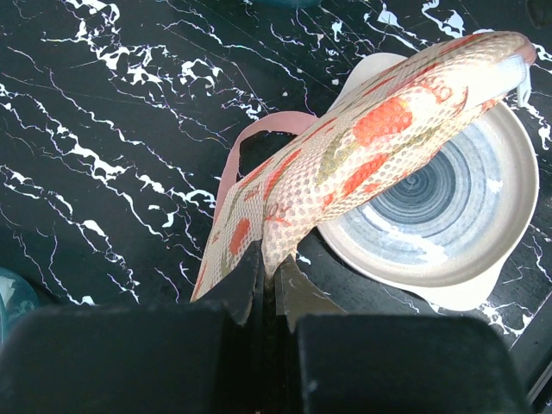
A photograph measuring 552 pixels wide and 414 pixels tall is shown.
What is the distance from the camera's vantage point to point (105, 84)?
1.127 feet

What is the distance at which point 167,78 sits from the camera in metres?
0.336

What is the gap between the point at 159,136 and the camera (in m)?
0.330

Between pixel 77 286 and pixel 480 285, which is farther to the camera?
pixel 77 286

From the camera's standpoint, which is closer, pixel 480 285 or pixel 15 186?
pixel 480 285

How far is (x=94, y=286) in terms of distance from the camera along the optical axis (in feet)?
1.052

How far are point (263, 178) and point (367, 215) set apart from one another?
14.7 cm

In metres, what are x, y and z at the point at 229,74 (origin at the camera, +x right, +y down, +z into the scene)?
(-0.047, -0.133, 0.330)

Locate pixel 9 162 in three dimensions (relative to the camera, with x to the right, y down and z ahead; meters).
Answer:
(-0.278, -0.049, 0.345)

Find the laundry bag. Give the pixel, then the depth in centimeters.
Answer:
(362, 146), 11.3 centimeters

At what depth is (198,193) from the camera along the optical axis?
1.048 ft

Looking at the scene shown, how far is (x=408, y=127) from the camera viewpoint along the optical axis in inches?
4.47

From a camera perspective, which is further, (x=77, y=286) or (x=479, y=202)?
(x=77, y=286)

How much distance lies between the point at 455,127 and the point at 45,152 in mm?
376

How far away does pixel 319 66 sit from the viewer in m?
0.321

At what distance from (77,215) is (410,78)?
0.327 m

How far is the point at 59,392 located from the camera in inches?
1.17
